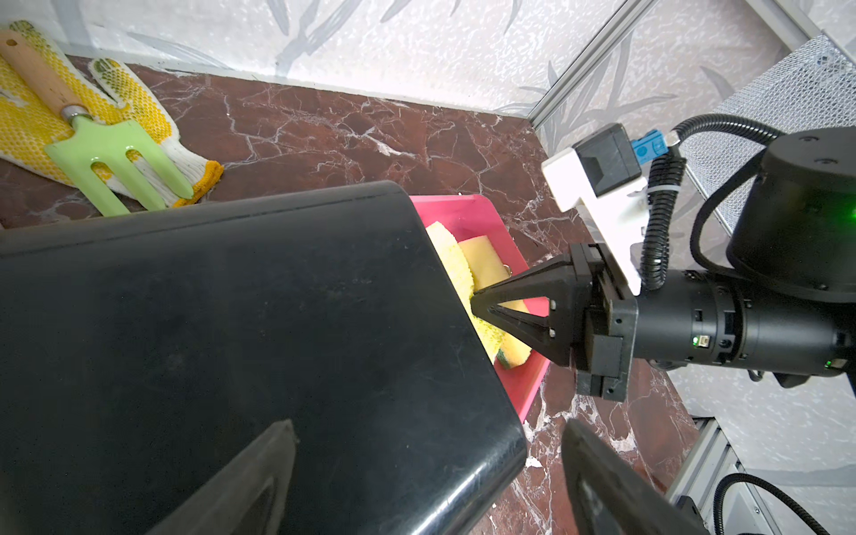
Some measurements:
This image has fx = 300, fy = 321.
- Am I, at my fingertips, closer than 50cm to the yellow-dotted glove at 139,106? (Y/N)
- Y
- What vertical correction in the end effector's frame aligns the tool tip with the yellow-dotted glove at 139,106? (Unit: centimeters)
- Up by 8.6cm.
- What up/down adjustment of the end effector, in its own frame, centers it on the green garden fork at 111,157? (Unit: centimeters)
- Up by 4.8cm.
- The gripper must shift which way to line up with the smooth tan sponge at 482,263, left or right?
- Right!
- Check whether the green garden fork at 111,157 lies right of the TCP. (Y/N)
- N
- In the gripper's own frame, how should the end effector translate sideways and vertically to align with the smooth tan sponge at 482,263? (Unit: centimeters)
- Right by 5.5cm, then down by 4.2cm.
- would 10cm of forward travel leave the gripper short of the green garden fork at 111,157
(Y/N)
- Y
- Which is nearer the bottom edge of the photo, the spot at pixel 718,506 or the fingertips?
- The spot at pixel 718,506.
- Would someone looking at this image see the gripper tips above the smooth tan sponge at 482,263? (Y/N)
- N.
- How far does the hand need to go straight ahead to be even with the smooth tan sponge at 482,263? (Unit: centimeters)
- 20.0cm.
